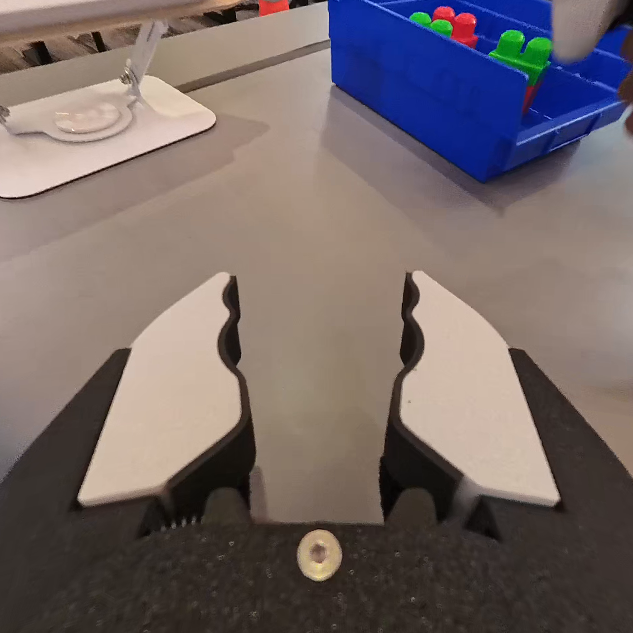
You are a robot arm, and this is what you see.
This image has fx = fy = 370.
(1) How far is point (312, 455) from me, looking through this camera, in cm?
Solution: about 20.1 centimetres
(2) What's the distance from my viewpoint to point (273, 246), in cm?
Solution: about 29.4 centimetres
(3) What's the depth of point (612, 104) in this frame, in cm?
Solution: about 35.9 centimetres
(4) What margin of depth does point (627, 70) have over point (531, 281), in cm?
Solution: about 8.0 centimetres
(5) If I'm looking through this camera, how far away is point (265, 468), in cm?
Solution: about 19.7 centimetres
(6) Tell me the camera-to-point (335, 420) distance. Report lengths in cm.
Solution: about 21.3 centimetres
